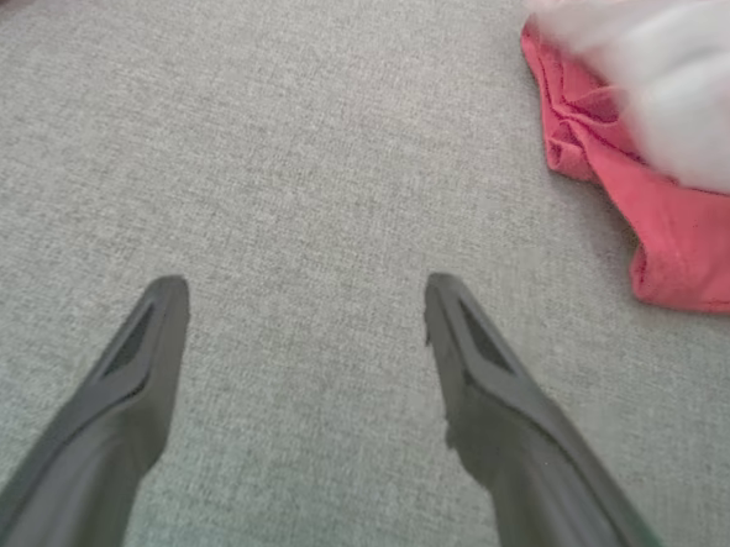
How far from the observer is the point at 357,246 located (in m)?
0.174

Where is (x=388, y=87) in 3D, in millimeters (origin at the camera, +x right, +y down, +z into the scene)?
(9, -70, 226)

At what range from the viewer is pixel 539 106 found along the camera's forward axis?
244 millimetres

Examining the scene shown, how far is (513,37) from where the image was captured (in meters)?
0.283

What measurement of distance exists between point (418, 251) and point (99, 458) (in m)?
0.121

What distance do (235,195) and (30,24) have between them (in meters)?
0.106

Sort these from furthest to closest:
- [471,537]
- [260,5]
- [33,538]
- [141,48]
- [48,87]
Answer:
[260,5]
[141,48]
[48,87]
[471,537]
[33,538]

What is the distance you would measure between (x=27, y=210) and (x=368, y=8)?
179mm

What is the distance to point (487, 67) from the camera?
25.5cm

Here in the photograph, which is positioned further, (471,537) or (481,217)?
(481,217)

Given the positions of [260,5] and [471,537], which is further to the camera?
[260,5]

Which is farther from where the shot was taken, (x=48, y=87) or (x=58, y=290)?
(x=48, y=87)

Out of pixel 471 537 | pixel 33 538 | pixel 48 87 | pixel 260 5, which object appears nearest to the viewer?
pixel 33 538

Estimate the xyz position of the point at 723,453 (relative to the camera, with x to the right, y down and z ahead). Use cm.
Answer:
(9.2, 4.7, 16.6)

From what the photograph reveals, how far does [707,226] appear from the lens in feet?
0.636

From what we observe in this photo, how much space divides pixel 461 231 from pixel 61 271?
114 millimetres

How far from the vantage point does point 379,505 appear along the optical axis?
13.2 cm

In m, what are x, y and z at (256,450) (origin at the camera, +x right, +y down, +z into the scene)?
(-0.024, 0.038, 0.132)

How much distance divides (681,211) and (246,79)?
14.7 centimetres

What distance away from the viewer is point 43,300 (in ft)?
0.461

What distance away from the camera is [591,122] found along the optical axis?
0.221 metres

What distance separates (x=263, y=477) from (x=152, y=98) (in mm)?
125

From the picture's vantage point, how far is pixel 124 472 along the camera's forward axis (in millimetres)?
76
